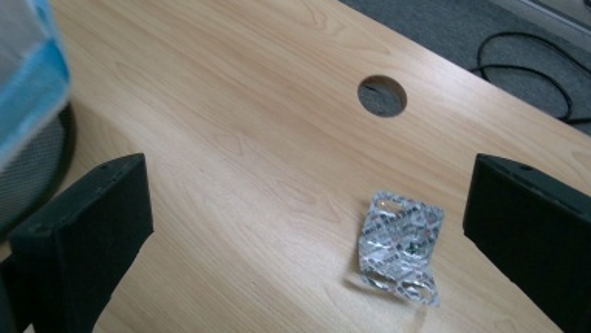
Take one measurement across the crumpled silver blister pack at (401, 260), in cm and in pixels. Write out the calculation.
True size ≈ 7.0 cm
Endpoints: (391, 292), (420, 204)
Size in pixels = √((420 - 391)² + (292 - 204)²) = 93 px
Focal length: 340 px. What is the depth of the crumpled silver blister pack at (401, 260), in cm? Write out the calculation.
Depth = focal length × true size / size in pixels = 340 × 7.0 / 93 = 25.6 cm
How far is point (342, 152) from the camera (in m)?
0.298
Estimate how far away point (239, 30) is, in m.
0.349
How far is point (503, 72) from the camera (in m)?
1.166
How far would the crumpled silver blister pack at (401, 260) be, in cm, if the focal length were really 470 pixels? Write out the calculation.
Depth = focal length × true size / size in pixels = 470 × 7.0 / 93 = 35.4 cm
